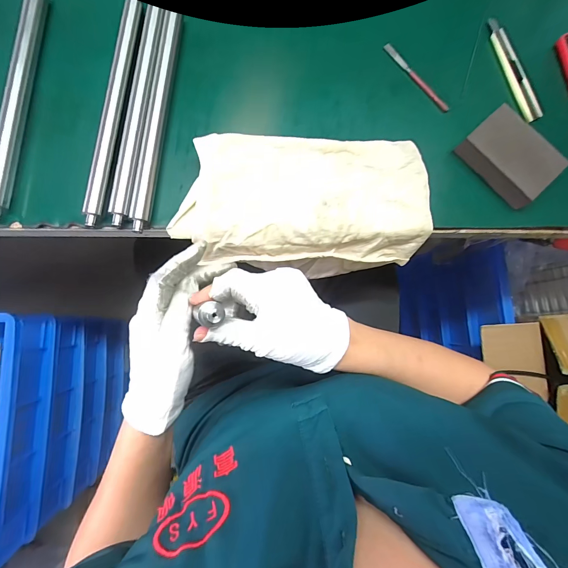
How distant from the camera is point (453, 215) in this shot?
338 millimetres

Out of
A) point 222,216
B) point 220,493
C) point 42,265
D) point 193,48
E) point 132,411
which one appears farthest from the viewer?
point 42,265

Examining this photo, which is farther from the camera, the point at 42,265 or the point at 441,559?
the point at 42,265

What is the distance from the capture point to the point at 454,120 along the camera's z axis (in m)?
0.348

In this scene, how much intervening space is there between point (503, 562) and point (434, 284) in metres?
0.718

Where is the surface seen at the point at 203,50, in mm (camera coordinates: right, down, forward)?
(-89, -259, 344)

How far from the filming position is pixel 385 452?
8.09 inches

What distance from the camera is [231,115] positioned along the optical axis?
1.114 ft

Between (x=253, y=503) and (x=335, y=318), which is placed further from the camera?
(x=335, y=318)

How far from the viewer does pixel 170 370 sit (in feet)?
0.778

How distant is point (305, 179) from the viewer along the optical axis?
12.78 inches

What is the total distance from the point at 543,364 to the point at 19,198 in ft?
2.448

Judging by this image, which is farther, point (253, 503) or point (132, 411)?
point (132, 411)

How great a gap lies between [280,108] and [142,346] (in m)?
0.284

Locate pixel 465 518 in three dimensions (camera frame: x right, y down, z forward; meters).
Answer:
(0.089, 0.114, 0.151)

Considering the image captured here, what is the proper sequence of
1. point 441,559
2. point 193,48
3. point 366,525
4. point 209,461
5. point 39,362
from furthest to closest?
point 39,362, point 193,48, point 209,461, point 366,525, point 441,559

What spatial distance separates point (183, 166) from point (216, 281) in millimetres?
160

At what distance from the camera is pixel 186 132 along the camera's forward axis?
0.329 metres

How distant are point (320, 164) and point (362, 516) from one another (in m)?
0.301

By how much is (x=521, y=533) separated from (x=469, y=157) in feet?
1.085

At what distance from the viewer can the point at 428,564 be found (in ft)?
0.506

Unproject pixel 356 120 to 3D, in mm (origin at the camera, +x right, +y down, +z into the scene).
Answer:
(82, -184, 348)

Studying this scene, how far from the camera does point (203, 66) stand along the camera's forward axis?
13.47 inches
